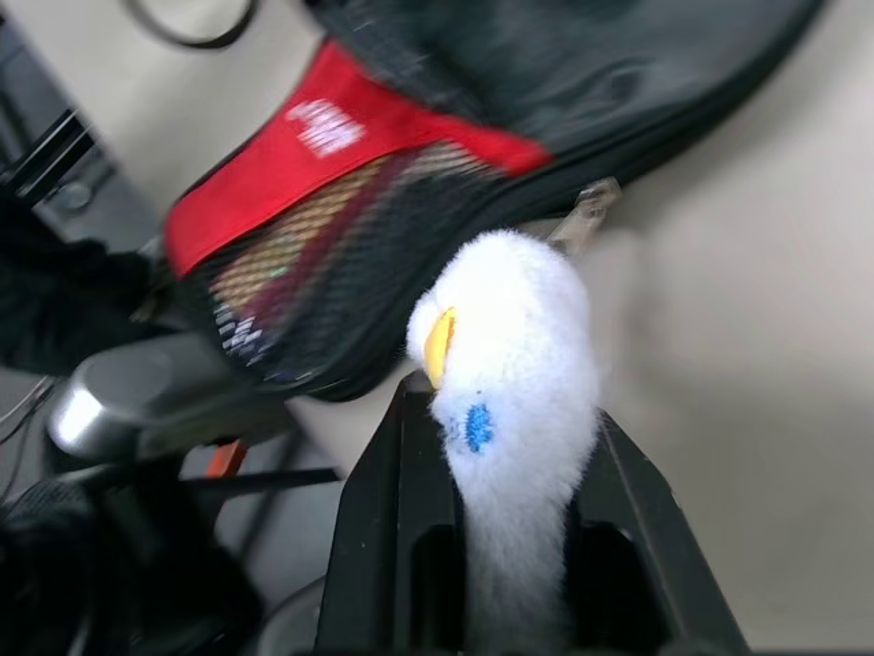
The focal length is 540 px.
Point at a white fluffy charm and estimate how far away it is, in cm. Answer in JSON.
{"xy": [512, 371], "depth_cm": 6.5}
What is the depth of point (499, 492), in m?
0.062
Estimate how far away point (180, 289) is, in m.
0.211
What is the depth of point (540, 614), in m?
0.061
